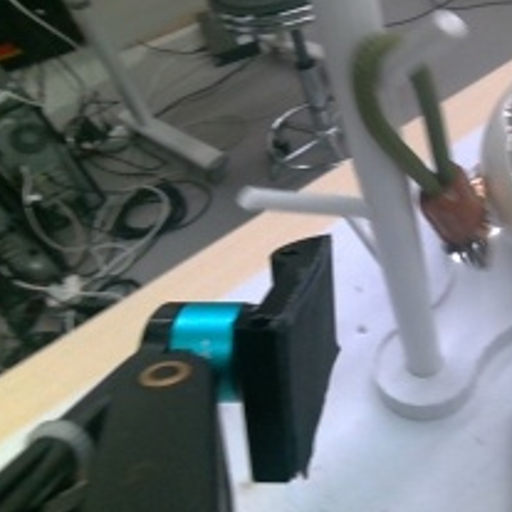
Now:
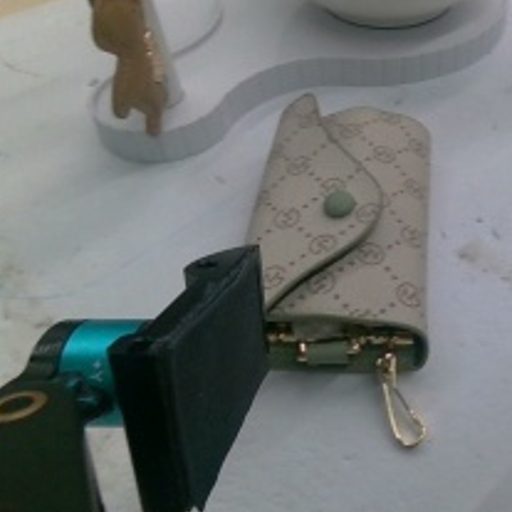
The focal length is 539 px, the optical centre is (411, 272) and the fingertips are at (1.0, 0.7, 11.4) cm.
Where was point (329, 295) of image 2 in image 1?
out of view
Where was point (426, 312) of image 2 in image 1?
out of view
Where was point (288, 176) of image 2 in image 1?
out of view
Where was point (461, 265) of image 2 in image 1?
out of view
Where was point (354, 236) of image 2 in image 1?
out of view
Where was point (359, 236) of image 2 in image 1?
out of view
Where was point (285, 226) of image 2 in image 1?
out of view
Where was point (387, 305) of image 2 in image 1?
out of view
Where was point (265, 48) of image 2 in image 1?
[497, 307]
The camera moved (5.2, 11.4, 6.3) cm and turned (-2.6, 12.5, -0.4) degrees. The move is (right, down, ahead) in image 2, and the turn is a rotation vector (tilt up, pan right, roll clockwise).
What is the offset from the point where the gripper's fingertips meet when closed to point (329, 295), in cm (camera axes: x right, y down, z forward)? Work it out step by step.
In image 1: out of view, so can't triangulate
Estimated depth ≈ 15.9 cm
Right of the camera = (x − centre x) × depth / focal length = (329 − 411) × 15.9 / 539 = -2.4 cm
Down from the camera = (y − centre y) × depth / focal length = (295 − 272) × 15.9 / 539 = 0.7 cm
Offset = (right, down, depth) − fingertips = (-2.4, 0.7, 15.9) − (1.0, 0.7, 11.4) = (-3.4, 0.0, 4.5) cm
Between the fingers? no
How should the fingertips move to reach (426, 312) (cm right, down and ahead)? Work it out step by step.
In image 1: out of view, so can't triangulate
Estimated depth ≈ 17.0 cm
Right of the camera = (x − centre x) × depth / focal length = (426 − 411) × 17.0 / 539 = 0.5 cm
Down from the camera = (y − centre y) × depth / focal length = (312 − 272) × 17.0 / 539 = 1.3 cm
Offset = (right, down, depth) − fingertips = (0.5, 1.3, 17.0) − (1.0, 0.7, 11.4) = (-0.5, 0.6, 5.6) cm
Between the fingers? no
